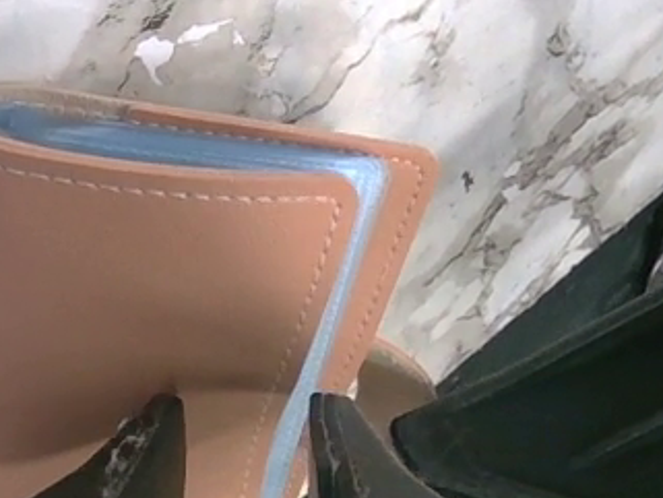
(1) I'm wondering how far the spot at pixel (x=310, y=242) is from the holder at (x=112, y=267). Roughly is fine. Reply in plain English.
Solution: The 3D distance between the holder at (x=112, y=267) and the spot at pixel (x=310, y=242) comes to 3 cm.
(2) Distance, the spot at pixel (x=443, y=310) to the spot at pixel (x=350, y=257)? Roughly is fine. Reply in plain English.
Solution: The 3D distance between the spot at pixel (x=443, y=310) and the spot at pixel (x=350, y=257) comes to 16 cm.
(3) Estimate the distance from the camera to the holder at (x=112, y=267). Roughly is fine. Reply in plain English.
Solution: The distance between the lens and the holder at (x=112, y=267) is 12 cm.
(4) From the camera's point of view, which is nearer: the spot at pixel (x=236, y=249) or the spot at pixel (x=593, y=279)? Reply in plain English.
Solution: Comparing how far the spot at pixel (x=236, y=249) and the spot at pixel (x=593, y=279) are from the camera, the nearer is the spot at pixel (x=236, y=249).
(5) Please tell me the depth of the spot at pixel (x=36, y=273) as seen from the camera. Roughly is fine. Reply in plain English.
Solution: The z-distance from the camera to the spot at pixel (x=36, y=273) is 12 cm.
